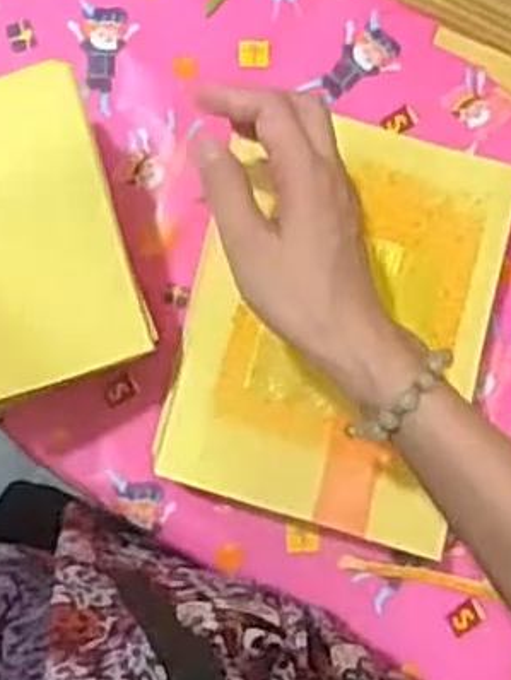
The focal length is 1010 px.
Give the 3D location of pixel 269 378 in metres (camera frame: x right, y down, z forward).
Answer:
(0.006, 0.020, 0.579)

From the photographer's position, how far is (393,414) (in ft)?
1.43

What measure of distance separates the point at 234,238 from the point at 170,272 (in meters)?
0.20

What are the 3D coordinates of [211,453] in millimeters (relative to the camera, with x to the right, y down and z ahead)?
(-26, 61, 573)

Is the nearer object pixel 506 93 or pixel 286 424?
pixel 286 424

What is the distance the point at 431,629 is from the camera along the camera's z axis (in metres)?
0.66

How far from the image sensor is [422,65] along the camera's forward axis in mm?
688

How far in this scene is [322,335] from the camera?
0.44m

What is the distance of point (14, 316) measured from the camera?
1.668 ft

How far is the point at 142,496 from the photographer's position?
0.64 metres

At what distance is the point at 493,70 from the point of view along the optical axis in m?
0.69

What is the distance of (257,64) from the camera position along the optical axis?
0.66 meters

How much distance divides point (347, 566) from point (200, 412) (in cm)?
14.9

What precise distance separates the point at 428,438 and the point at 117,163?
30.5 centimetres

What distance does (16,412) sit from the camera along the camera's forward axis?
2.040 feet

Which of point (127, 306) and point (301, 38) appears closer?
point (127, 306)

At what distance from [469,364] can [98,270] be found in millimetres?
223

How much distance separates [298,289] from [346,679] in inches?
6.83

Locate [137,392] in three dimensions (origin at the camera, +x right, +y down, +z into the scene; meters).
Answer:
(-0.075, 0.032, 0.638)

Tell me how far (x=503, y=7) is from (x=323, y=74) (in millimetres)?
120
